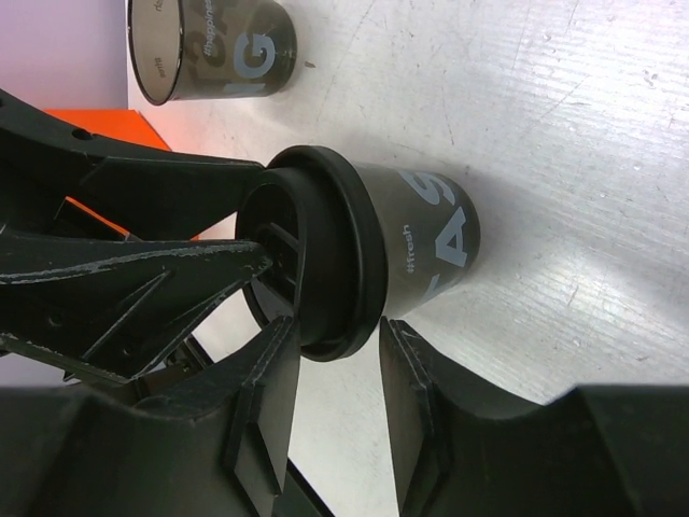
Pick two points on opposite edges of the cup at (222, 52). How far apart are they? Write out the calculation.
Actual size ≈ 11.4 cm
Edge pixels: (130, 52), (296, 52)
Apparent size = 296 - 130 = 166 px
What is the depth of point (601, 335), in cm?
18.4
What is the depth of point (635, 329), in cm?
17.4
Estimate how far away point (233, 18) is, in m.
0.253
